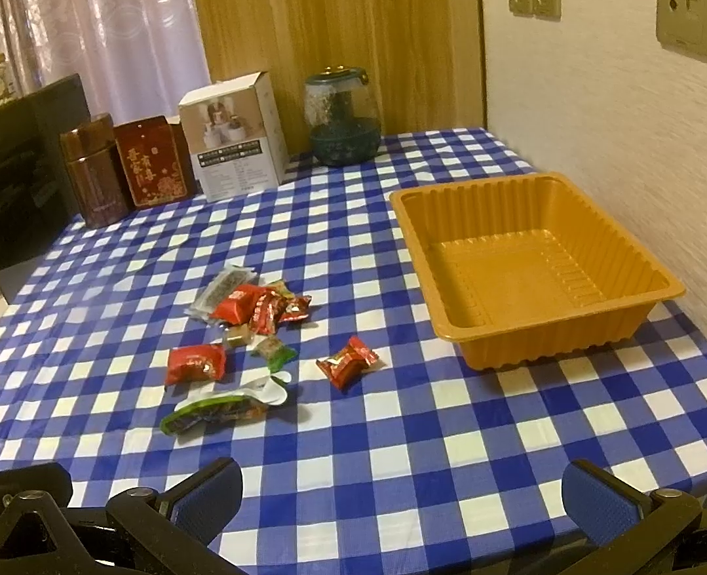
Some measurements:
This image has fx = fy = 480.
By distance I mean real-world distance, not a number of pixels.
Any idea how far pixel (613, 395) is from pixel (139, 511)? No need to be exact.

About 14 in

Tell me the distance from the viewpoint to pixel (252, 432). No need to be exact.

About 15 in

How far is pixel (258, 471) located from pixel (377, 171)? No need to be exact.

About 23 in

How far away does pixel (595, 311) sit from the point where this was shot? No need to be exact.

About 13 in

